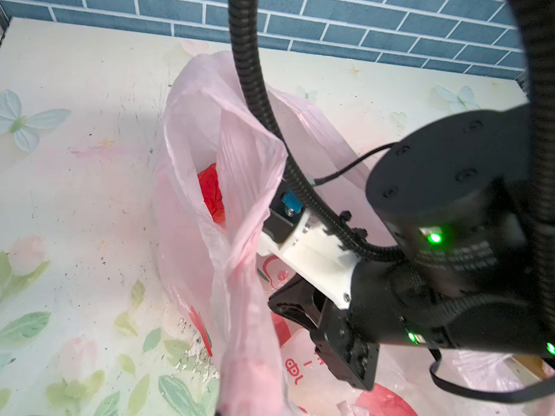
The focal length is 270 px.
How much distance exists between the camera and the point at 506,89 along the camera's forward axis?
754mm

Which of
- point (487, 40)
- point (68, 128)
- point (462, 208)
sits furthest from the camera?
point (487, 40)

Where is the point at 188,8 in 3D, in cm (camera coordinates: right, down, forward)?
(-17.4, -35.6, 50.7)

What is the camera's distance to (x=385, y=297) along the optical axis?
0.162 metres

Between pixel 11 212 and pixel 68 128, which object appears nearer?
pixel 11 212

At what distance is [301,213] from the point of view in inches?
6.55

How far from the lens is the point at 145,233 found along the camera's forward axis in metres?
0.339

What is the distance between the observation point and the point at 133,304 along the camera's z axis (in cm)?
29.9

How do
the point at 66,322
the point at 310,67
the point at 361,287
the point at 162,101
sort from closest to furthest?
the point at 361,287
the point at 66,322
the point at 162,101
the point at 310,67

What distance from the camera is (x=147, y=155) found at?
391 millimetres

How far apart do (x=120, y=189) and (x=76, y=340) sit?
0.186m

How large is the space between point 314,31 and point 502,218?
608 millimetres

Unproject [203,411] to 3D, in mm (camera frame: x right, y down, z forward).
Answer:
(-82, 208, 277)

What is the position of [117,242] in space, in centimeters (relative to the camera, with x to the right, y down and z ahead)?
(-21.0, 4.3, 32.4)

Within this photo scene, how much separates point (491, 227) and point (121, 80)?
0.525 meters

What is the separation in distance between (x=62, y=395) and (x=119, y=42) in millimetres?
529

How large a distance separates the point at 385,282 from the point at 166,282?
9.79 inches

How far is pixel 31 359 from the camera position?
0.247 metres

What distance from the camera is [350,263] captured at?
7.20 inches

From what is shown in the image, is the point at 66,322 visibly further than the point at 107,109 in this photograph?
No

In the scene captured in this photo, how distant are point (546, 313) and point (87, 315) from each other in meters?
0.368

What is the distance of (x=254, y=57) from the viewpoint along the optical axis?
0.100m
